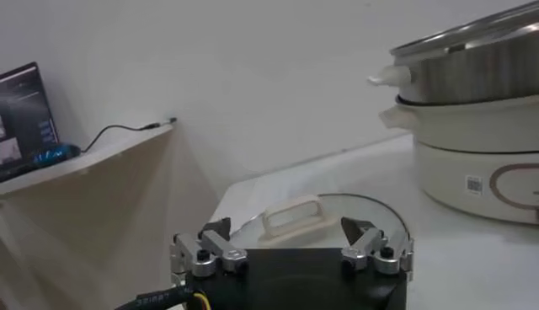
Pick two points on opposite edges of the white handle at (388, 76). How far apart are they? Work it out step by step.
Real size ≈ 5.0 cm
Endpoints: (371, 76), (411, 76)
Size in pixels = 411 - 371 = 40 px
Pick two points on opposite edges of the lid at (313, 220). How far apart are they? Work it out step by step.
Real size ≈ 25.6 cm
Endpoints: (247, 222), (400, 219)
Size in pixels = √((400 - 247)² + (222 - 219)²) = 153 px
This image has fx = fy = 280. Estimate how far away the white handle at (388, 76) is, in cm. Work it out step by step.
Distance = focal length × real size / size in pixels = 280 × 5.0 / 40 = 35.0 cm
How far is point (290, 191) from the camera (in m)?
0.592
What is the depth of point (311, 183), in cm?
60.4
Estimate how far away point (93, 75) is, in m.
0.722
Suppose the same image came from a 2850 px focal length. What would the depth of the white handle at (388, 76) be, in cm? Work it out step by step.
Distance = focal length × real size / size in pixels = 2850 × 5.0 / 40 = 356.2 cm
